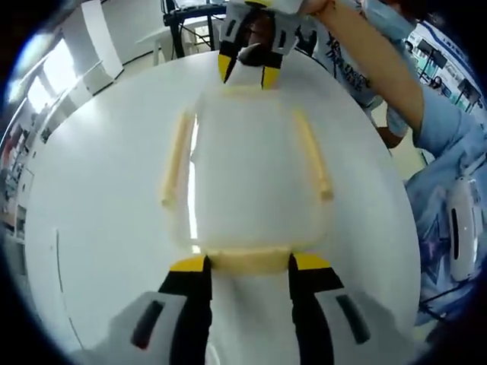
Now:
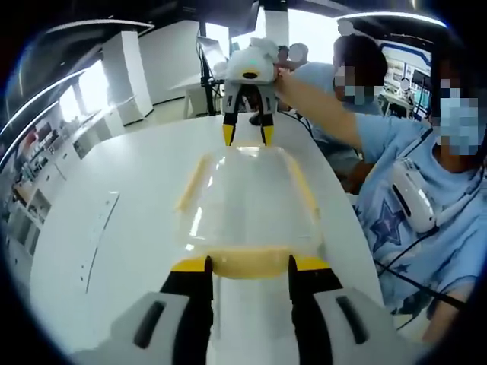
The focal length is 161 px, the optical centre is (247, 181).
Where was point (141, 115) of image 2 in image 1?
[110, 79]
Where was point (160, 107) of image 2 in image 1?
[131, 65]
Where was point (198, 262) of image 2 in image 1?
on the gripper
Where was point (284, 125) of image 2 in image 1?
[301, 67]
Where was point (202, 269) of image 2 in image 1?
on the gripper
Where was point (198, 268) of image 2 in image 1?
on the gripper
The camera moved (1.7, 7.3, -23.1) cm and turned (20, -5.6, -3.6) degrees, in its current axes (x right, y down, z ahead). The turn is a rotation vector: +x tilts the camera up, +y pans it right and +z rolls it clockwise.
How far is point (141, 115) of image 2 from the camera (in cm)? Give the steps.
Match in image 1: (110, 79)
Lens distortion: too large to triangulate
Depth ≈ 307.8 cm
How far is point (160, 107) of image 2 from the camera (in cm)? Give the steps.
Match in image 1: (131, 65)
Lens distortion: too large to triangulate
Depth ≈ 373.9 cm
